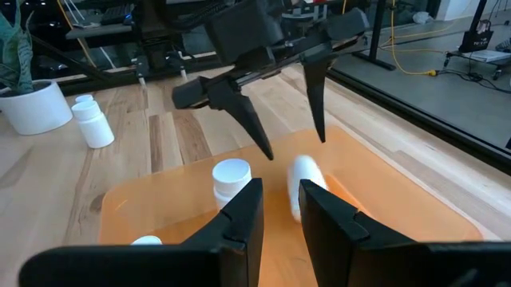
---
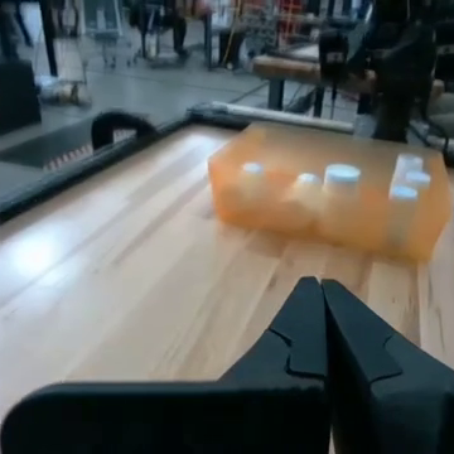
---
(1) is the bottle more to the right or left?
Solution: right
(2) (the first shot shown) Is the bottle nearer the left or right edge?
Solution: left
